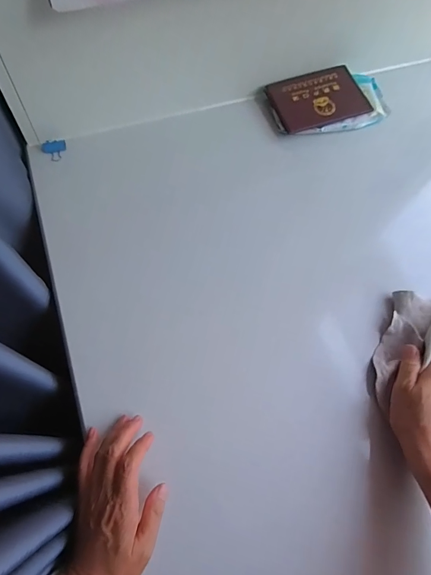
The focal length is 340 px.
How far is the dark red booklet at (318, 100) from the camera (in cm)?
55.7
